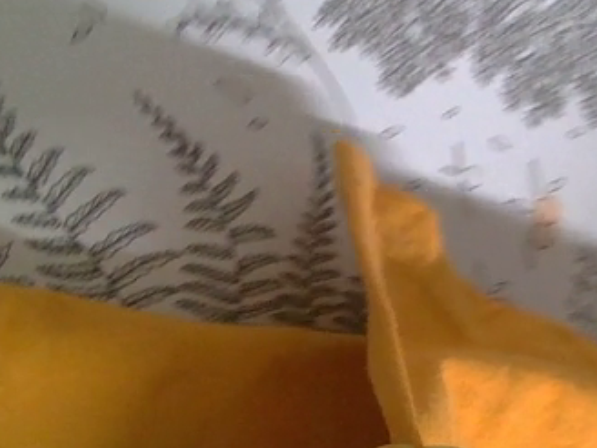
the point at (204, 206) or the orange cloth located at (90, 421) in front: The orange cloth located at (90, 421)
the point at (108, 193) distance from the orange cloth located at (90, 421): 5 centimeters
the point at (42, 417) depth estimate: 14 centimeters
Euclidean distance the point at (42, 417) to the point at (204, 206): 5 centimeters
depth at the point at (281, 179): 17 centimeters
the point at (108, 193) distance from lens: 16 centimeters
viewer distance to the point at (182, 197): 16 centimeters
